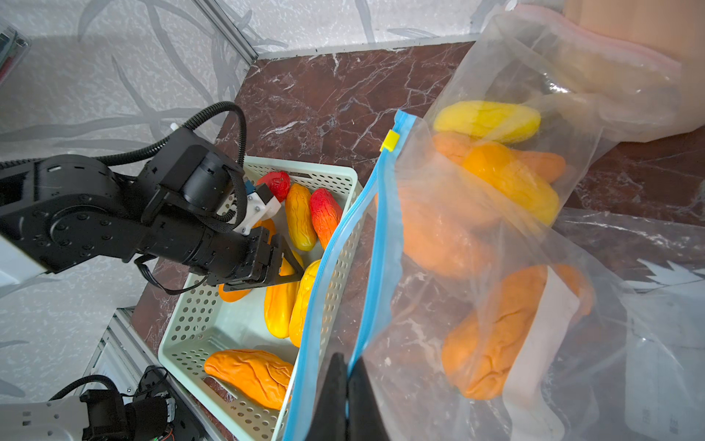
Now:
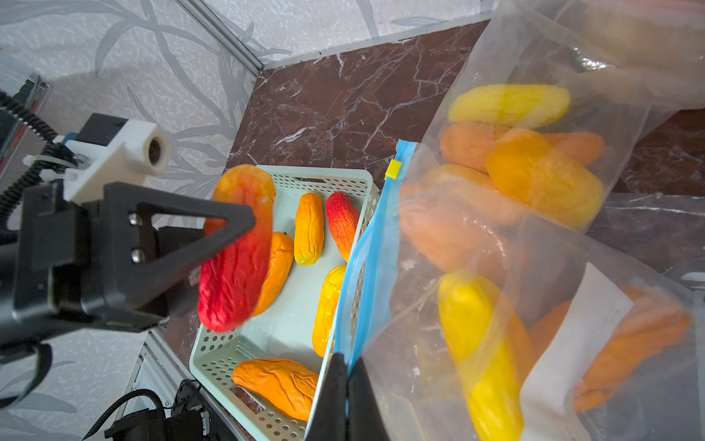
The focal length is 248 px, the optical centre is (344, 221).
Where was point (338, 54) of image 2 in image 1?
[334, 54]
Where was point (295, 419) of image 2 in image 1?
[268, 408]
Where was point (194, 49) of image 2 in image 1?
[187, 29]
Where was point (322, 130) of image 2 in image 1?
[313, 126]
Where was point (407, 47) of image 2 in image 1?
[401, 56]
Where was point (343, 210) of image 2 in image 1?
[327, 204]
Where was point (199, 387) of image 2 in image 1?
[166, 374]
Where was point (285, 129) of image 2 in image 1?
[276, 121]
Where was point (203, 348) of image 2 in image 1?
[174, 338]
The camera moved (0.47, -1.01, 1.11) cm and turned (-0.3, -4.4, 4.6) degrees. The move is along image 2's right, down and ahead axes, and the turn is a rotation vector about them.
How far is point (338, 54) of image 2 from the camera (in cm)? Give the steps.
Same point in image 1: (334, 54)
Lens distortion: small, but non-square pixels can throw off triangulation
Depth ≈ 53.8 cm
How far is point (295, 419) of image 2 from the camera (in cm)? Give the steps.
Same point in image 1: (268, 408)
Lens distortion: small, but non-square pixels can throw off triangulation
Depth ≈ 33.4 cm
